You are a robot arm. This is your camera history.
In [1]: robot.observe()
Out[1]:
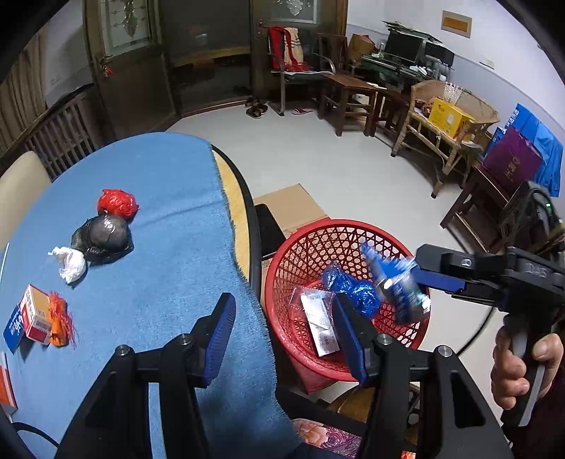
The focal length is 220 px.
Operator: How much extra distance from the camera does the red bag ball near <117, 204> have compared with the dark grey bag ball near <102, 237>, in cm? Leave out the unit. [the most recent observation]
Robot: 4.1
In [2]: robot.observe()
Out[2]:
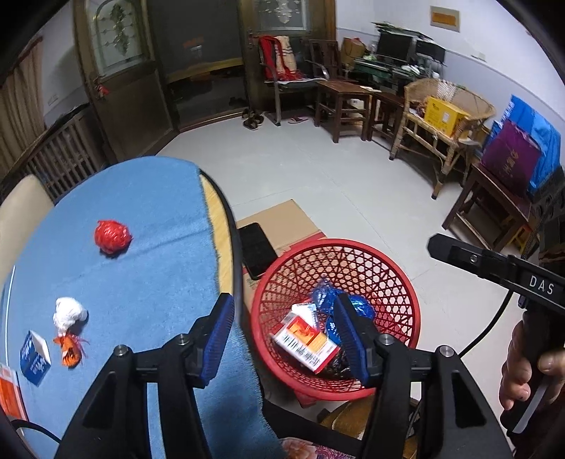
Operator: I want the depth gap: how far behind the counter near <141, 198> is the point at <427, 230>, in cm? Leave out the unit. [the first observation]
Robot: 74.1
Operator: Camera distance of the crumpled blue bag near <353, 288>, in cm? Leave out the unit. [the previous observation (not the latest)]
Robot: 35.7
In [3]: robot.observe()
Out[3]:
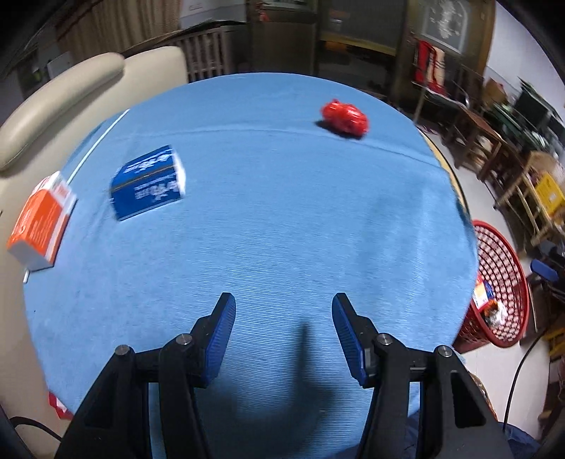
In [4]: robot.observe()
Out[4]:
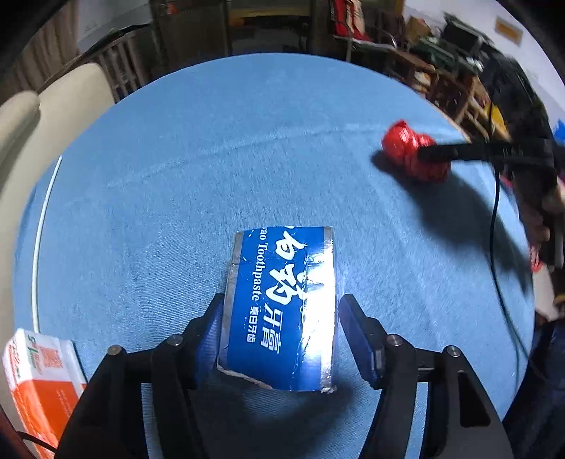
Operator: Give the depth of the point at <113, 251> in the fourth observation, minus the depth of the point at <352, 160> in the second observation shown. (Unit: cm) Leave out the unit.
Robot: -133.0
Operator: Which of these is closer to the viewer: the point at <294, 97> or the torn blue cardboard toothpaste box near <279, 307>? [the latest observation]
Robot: torn blue cardboard toothpaste box near <279, 307>
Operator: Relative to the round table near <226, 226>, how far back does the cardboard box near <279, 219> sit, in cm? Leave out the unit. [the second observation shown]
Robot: 24.0
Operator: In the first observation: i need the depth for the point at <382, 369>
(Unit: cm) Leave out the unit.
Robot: 6.2
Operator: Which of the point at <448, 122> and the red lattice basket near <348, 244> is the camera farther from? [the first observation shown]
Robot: point at <448, 122>
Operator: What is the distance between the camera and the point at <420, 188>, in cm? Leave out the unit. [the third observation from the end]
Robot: 127.4
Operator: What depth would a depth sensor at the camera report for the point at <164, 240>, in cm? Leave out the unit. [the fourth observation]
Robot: 16.5
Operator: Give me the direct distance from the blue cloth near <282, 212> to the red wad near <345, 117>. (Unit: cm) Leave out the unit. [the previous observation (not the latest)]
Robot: 19.5
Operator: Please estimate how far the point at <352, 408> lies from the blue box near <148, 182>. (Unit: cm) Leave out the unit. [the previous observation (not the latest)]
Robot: 28.6
